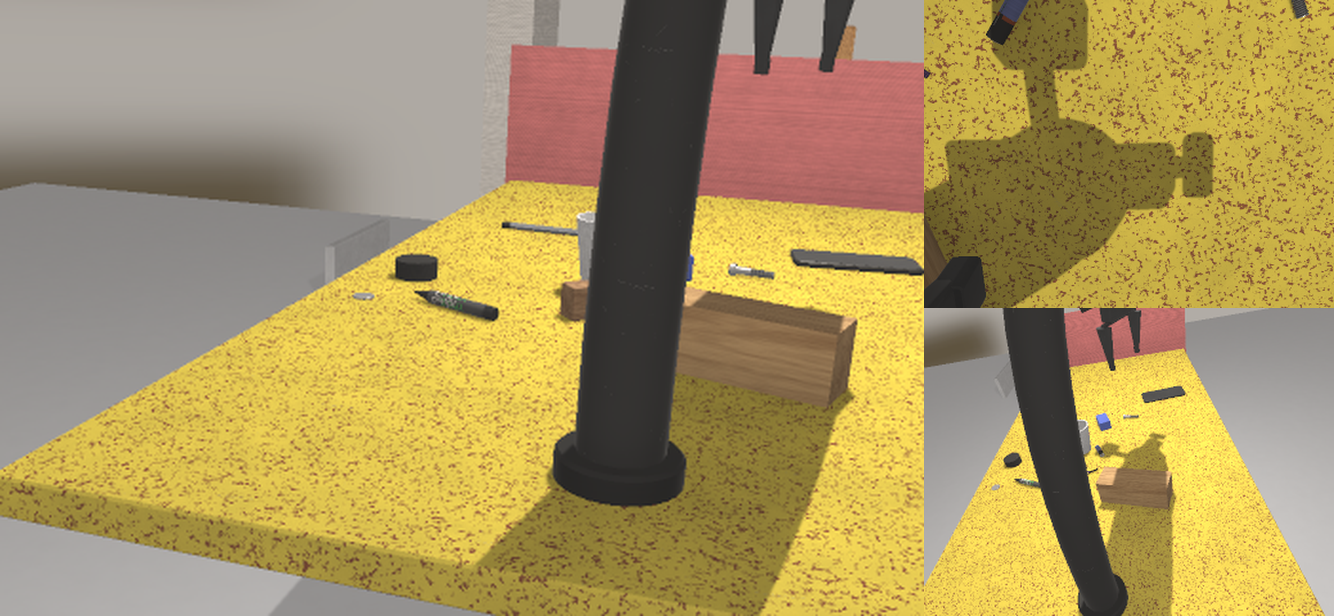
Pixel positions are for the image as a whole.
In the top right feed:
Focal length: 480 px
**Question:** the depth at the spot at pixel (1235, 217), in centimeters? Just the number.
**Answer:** 40.3

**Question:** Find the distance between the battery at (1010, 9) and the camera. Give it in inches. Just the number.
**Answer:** 13.7

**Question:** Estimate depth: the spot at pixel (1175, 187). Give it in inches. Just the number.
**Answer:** 15.6

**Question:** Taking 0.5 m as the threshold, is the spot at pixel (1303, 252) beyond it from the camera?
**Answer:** No

